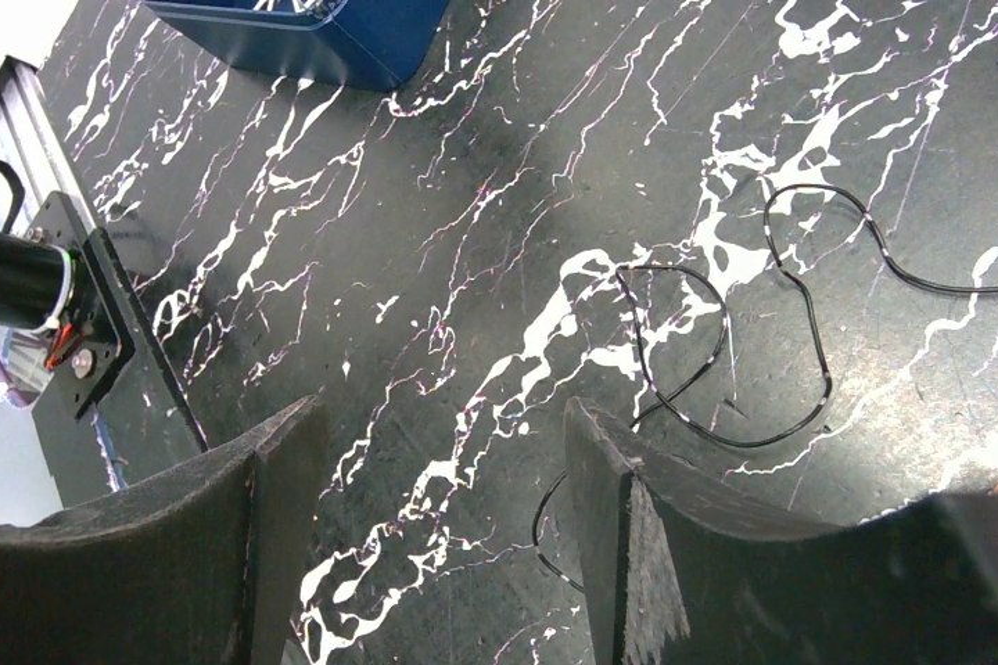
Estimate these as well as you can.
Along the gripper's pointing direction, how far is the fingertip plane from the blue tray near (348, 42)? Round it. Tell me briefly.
Looks like 8 inches.
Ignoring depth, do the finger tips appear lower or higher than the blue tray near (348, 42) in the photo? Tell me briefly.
The finger tips are lower in the photo.
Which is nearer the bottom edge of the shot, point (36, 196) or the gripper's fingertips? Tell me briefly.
The gripper's fingertips are nearer the bottom of the shot than point (36, 196).
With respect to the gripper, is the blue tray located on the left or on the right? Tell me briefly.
left
